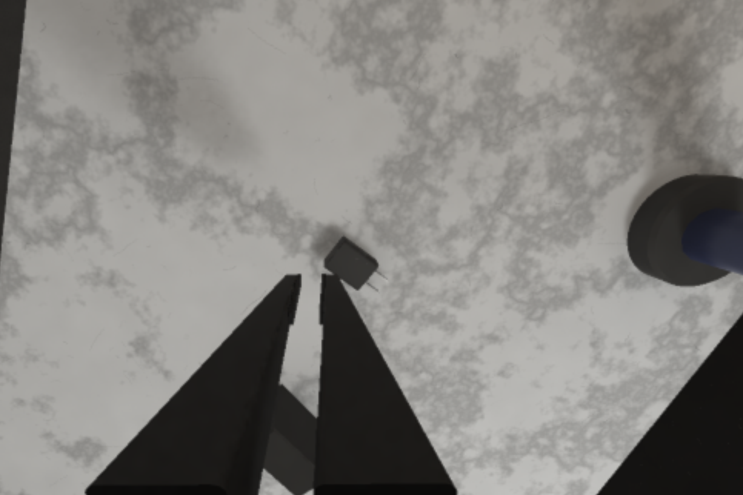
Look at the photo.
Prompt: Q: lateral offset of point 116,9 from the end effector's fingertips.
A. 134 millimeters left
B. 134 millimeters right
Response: A

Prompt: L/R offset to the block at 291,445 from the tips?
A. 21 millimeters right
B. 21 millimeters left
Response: B

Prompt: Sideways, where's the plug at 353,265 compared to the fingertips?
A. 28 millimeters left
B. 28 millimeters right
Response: B

